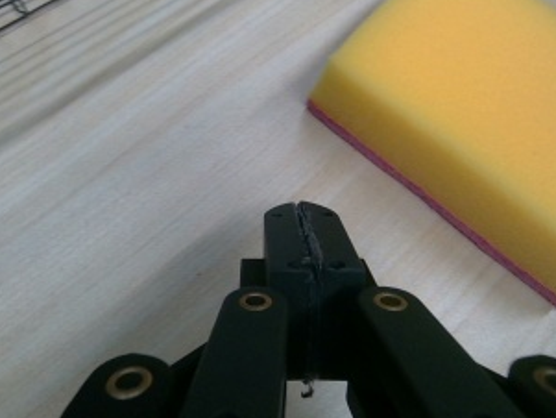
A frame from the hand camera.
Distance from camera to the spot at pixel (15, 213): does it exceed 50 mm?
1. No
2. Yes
2. Yes
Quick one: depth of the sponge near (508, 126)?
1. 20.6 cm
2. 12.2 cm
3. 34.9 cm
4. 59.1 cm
2. 12.2 cm
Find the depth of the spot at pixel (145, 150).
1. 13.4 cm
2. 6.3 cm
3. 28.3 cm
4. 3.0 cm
1. 13.4 cm
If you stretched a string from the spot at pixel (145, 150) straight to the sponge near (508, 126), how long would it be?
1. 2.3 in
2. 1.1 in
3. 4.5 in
3. 4.5 in
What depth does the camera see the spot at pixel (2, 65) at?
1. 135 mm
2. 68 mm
1. 135 mm
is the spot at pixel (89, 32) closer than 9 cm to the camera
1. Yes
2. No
2. No
